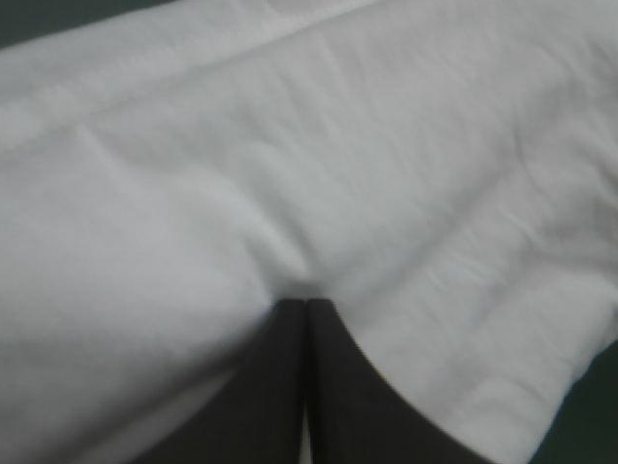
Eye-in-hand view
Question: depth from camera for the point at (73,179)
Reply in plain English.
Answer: The point at (73,179) lies at roughly 98 mm from the camera.

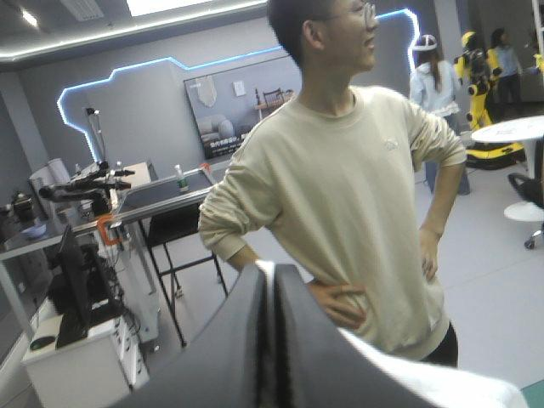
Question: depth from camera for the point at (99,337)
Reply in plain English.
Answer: The point at (99,337) lies at roughly 2015 mm from the camera.

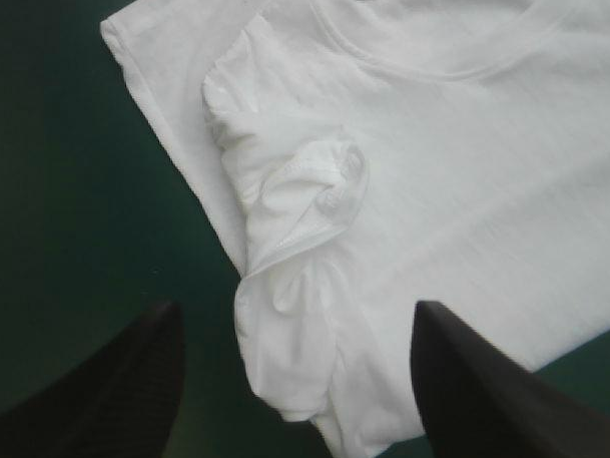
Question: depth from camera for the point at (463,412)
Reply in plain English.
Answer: The point at (463,412) lies at roughly 91 mm from the camera.

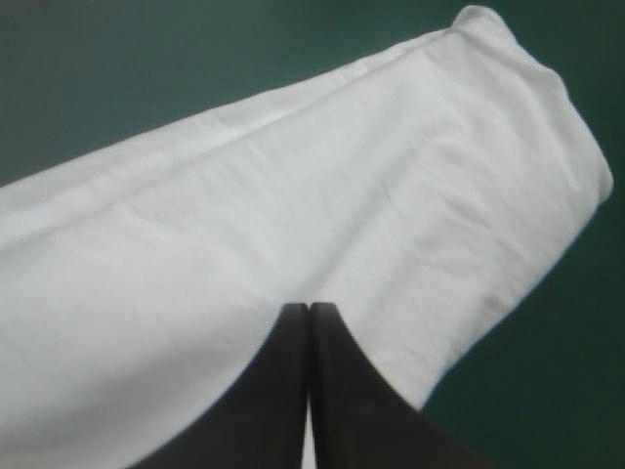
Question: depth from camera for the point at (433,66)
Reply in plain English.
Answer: The point at (433,66) lies at roughly 291 mm from the camera.

